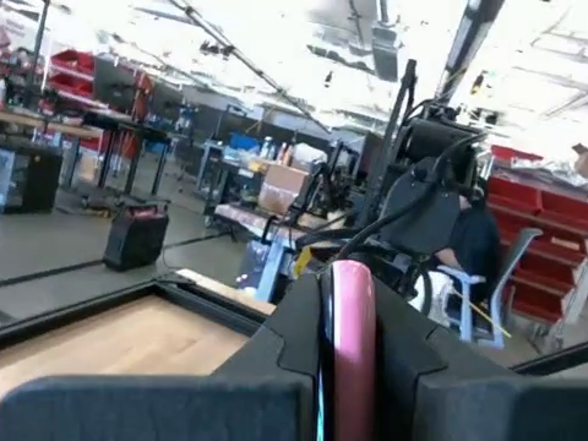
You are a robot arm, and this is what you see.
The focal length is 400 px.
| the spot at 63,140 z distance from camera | 3.74 m |
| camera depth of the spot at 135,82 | 4.30 m |
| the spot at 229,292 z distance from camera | 0.81 m |
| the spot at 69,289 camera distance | 2.29 m |
